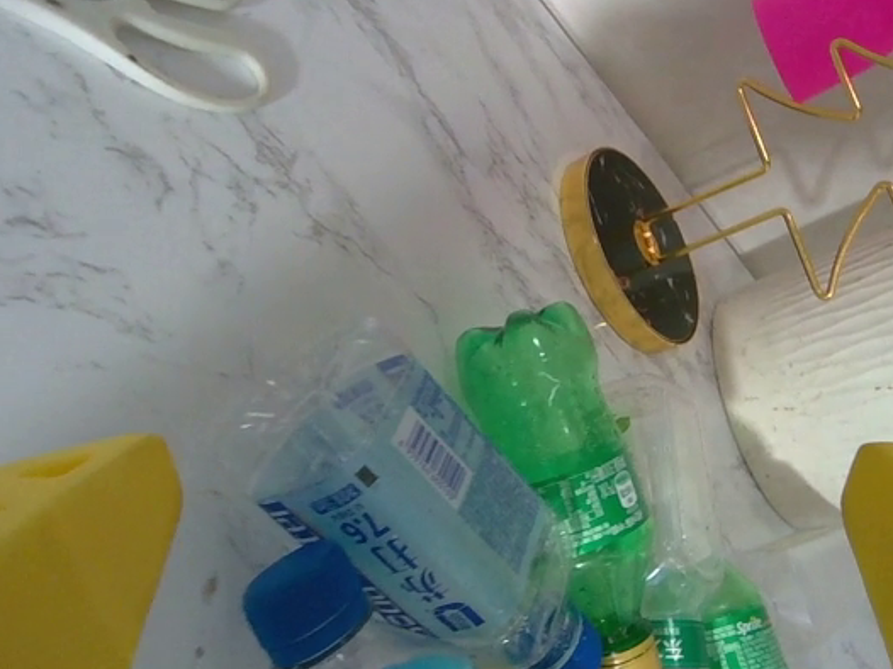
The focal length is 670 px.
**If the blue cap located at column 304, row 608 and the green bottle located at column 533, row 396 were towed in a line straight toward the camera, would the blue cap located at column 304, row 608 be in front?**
yes

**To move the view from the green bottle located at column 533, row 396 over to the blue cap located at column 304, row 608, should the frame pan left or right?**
left

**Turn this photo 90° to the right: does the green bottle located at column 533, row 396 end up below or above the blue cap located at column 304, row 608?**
below

